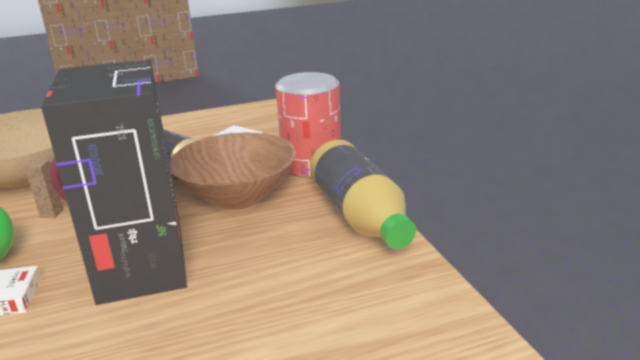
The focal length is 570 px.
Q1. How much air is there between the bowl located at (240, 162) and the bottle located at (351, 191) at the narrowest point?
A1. 2.0 centimeters

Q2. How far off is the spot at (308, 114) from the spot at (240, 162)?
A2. 10.2 centimeters

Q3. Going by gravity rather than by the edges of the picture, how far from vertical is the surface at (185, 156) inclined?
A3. 27 degrees

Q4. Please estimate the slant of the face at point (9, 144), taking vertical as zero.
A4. 47 degrees

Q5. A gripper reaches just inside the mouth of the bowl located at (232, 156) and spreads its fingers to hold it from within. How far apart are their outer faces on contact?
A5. 13.0 centimeters

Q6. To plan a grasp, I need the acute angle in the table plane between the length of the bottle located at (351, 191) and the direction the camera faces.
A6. 19 degrees

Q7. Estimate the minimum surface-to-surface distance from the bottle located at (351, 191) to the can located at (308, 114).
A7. 2.9 centimeters

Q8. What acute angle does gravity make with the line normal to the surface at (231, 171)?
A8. 45 degrees

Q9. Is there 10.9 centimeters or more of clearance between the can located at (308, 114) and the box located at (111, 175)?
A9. yes

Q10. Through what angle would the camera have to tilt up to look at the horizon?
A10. 27 degrees

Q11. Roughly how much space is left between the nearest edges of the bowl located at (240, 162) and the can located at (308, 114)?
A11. 0.7 centimeters

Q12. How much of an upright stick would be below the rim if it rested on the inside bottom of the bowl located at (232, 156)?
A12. 4.6 centimeters

